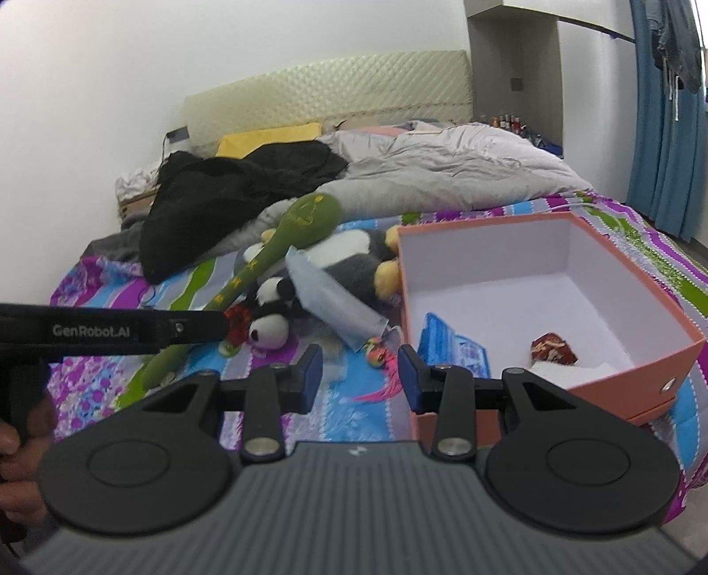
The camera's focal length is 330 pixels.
What depth does the camera see the blue packet at [451, 345] at in cm?
Answer: Estimated at 35.4 cm.
What depth does the camera see the point at [511, 352] at in cm?
Answer: Estimated at 39.1 cm.
What depth does the camera see the open orange box at [628, 380] at in cm?
Answer: Estimated at 19.4 cm.
What depth does the camera see the small panda plush at [270, 330] at in cm?
Answer: Estimated at 44.2 cm.
What depth does the camera see the blue face mask at [332, 301] at in cm?
Answer: Estimated at 43.0 cm.
What depth does the camera see the small red packet at [552, 349] at in cm?
Answer: Estimated at 34.1 cm.
Compare the point at [363, 99] with the point at [84, 228]: which one is closer to the camera?
Answer: The point at [84, 228] is the nearer one.
Distance from camera: which is greater, the point at [264, 17] or the point at [170, 396]?
Answer: The point at [264, 17] is the more distant one.
